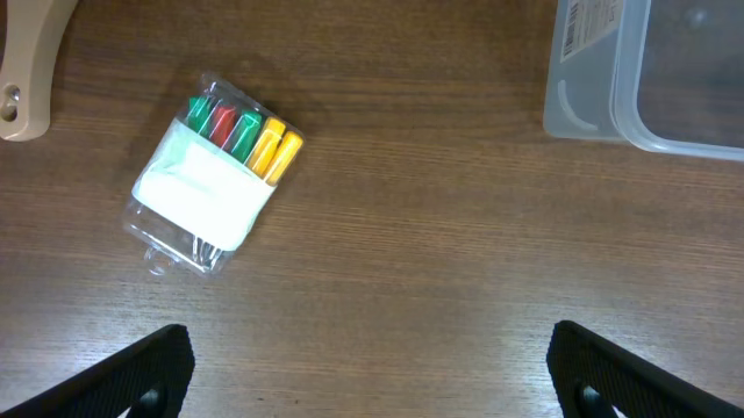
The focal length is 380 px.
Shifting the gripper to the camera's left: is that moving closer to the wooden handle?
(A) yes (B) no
(A)
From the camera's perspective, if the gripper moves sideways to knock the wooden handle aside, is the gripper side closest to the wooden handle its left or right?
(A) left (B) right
(A)
